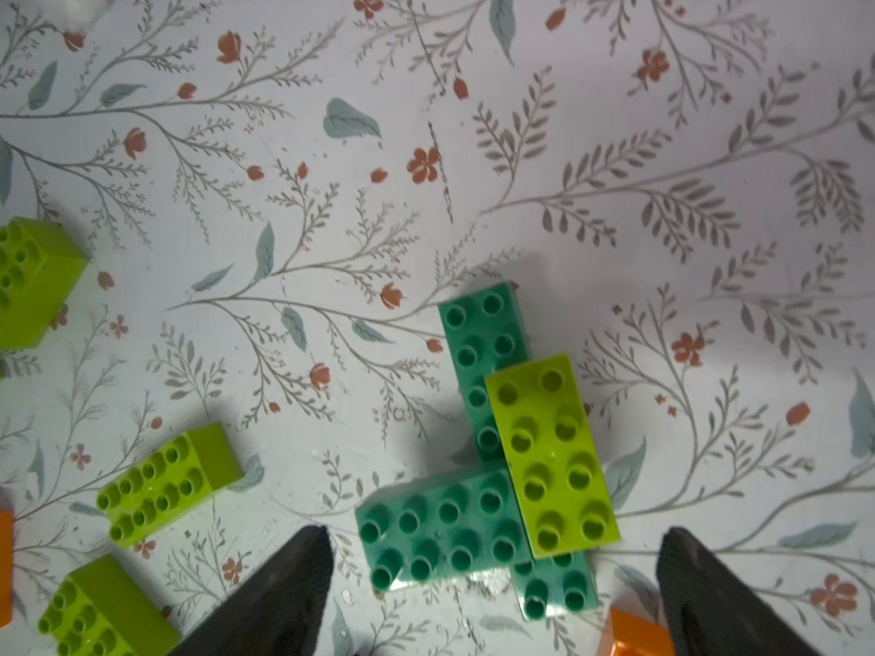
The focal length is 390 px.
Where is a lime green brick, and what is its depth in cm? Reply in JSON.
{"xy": [532, 390], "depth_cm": 14.1}
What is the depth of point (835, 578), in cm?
15.8
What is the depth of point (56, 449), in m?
0.23
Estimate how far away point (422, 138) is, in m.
0.19
